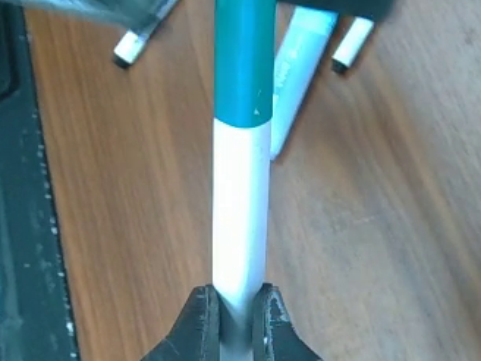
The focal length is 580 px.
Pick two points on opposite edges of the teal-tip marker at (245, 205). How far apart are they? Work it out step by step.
Real span: about 1.2 cm
Opposite edges: (213, 205), (267, 206)
Apparent span = sqrt((267 - 213)^2 + (206 - 205)^2) = 54 px
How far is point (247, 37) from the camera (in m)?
0.109
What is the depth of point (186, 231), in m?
0.347
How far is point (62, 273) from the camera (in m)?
0.386
